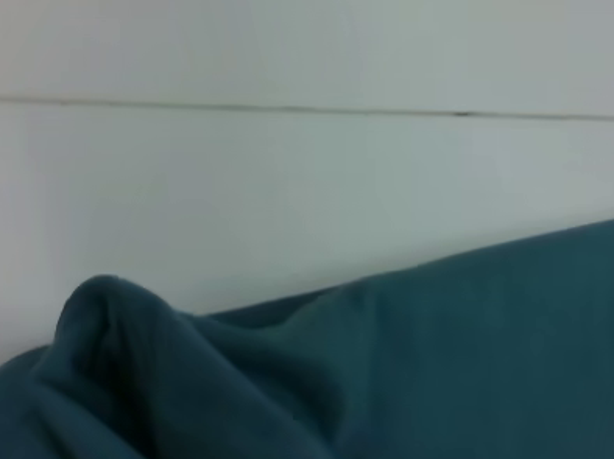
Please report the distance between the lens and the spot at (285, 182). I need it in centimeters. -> That's 39.9cm.
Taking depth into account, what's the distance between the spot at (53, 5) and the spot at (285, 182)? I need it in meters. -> I'd say 0.124m.
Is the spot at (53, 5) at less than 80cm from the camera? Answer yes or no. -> yes
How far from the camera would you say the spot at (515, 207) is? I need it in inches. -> That's 18.4in.
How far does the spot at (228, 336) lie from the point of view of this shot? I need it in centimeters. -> I'd say 31.1cm.
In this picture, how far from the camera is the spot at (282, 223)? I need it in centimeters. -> Close to 38.2cm.
